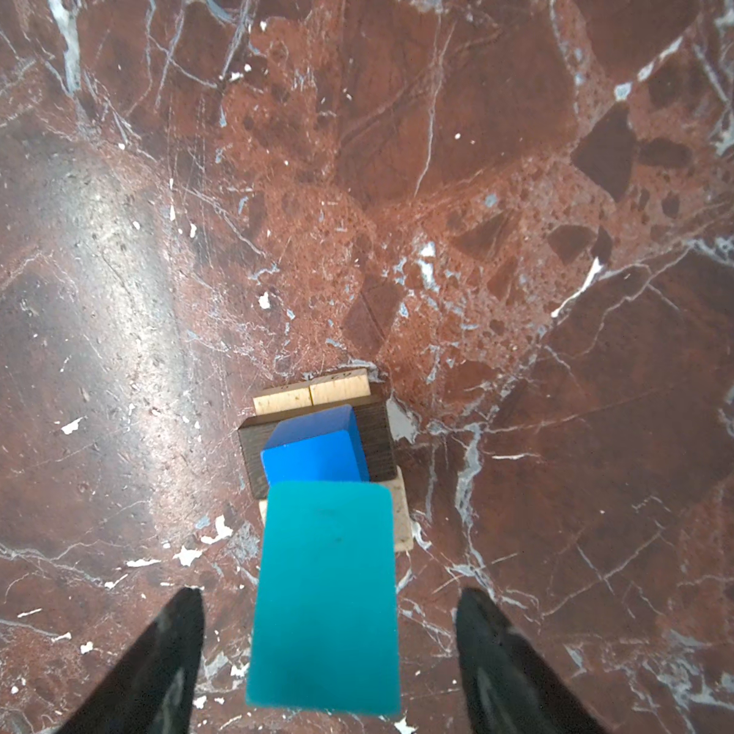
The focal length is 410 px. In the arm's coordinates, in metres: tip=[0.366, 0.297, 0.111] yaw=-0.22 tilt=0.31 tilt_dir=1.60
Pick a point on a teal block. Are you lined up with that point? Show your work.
Teal block: pixel (325, 597)
Where the gripper would land: (319, 606)
Gap right in the image ≈ 0.002 m
Gap up in the image ≈ 0.007 m
Image right, in the arm's axes = (cos(yaw), sin(yaw)) = (cos(-0.22), sin(-0.22)) = (0.976, -0.218)
Image up, in the arm's axes = (-sin(yaw), cos(yaw)) = (0.218, 0.976)
Move = gap right * image right + gap up * image up = 0.002 * (0.976, -0.218) + 0.007 * (0.218, 0.976) = (0.003, 0.006) m
New position = tip + move = (0.366, 0.297) + (0.003, 0.006) = (0.369, 0.303) m
Distance to move = sqrt(0.003^2 + 0.006^2) = 0.007 m
Lined up (within 0.02 m)? 0.007 < 0.02, so yes
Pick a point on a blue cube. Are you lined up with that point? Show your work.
Blue cube: pixel (315, 454)
Where the gripper would land: (319, 606)
Gap right in the image ≈ -0.004 m
Gap up in the image ≈ 0.019 m
Image right, in the arm's axes = (cos(yaw), sin(yaw)) = (cos(-0.22), sin(-0.22)) = (0.976, -0.218)
Image up, in the arm's axes = (-sin(yaw), cos(yaw)) = (0.218, 0.976)
Move = gap right * image right + gap up * image up = -0.004 * (0.976, -0.218) + 0.019 * (0.218, 0.976) = (0.000, 0.019) m
New position = tip + move = (0.366, 0.297) + (0.000, 0.019) = (0.366, 0.316) m
Distance to move = sqrt(0.000^2 + 0.019^2) = 0.019 m
Lined up (within 0.02 m)? 0.019 < 0.02, so yes
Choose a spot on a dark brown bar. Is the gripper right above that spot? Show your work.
Dark brown bar: pixel (378, 438)
Where the gripper would land: (319, 606)
Gap right in the image ≈ 0.017 m
Gap up in the image ≈ 0.014 m
Image right, in the arm's axes = (cos(yaw), sin(yaw)) = (cos(-0.22), sin(-0.22)) = (0.976, -0.218)
Image up, in the arm's axes = (-sin(yaw), cos(yaw)) = (0.218, 0.976)
Move = gap right * image right + gap up * image up = 0.017 * (0.976, -0.218) + 0.014 * (0.218, 0.976) = (0.020, 0.010) m
New position = tip + move = (0.366, 0.297) + (0.020, 0.010) = (0.386, 0.307) m
Distance to move = sqrt(0.020^2 + 0.010^2) = 0.022 m
Lined up (within 0.02 m)? 0.022 >= 0.02, so no
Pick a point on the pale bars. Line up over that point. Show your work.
Pale bars: pixel (311, 390)
Where the gripper would land: (319, 606)
Gap right in the image ≈ -0.010 m
Gap up in the image ≈ 0.028 m
Image right, in the arm's axes = (cos(yaw), sin(yaw)) = (cos(-0.22), sin(-0.22)) = (0.976, -0.218)
Image up, in the arm's axes = (-sin(yaw), cos(yaw)) = (0.218, 0.976)
Move = gap right * image right + gap up * image up = -0.010 * (0.976, -0.218) + 0.028 * (0.218, 0.976) = (-0.004, 0.030) m
New position = tip + move = (0.366, 0.297) + (-0.004, 0.030) = (0.362, 0.327) m
Distance to move = sqrt((-0.004)^2 + 0.030^2) = 0.030 m
Lined up to begin with (within 0.02 m)? 0.030 >= 0.02, so no
